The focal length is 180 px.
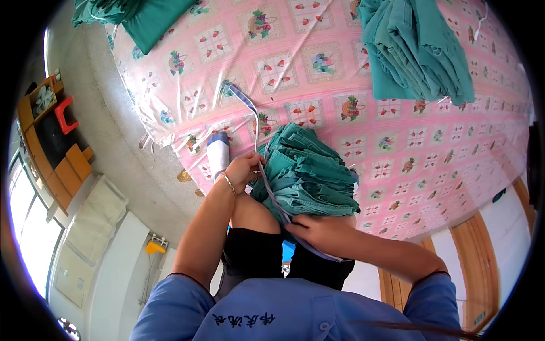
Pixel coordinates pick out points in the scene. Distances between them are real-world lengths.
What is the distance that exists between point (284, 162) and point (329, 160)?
0.395 feet

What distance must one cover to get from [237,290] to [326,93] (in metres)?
0.520

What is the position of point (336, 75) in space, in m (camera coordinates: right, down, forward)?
(0.177, -0.261, 0.433)

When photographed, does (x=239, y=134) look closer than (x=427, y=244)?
Yes

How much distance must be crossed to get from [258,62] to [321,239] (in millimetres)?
465

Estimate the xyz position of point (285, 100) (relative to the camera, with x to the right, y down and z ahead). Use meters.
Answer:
(0.029, -0.199, 0.503)

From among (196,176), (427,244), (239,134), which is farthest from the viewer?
(427,244)

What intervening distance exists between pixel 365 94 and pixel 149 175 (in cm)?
161.9

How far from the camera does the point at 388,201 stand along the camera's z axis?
2.572 feet

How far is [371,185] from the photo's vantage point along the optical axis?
0.716 meters

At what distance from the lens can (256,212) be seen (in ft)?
1.128

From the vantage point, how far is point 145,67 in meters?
0.421

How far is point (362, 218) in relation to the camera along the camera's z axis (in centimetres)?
89.5

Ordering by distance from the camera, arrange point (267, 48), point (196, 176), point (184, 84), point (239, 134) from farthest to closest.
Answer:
point (196, 176) > point (239, 134) > point (184, 84) > point (267, 48)

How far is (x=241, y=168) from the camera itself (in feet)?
1.221

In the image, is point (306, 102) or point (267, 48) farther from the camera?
point (306, 102)

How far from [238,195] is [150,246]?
3.017 m

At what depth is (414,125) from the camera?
49.9cm

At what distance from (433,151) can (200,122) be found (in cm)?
99.0

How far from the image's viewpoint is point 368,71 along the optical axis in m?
0.407

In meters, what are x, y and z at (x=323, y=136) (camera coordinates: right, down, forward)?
(0.163, -0.101, 0.579)

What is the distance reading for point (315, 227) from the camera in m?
0.287

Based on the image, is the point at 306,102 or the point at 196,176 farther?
the point at 196,176
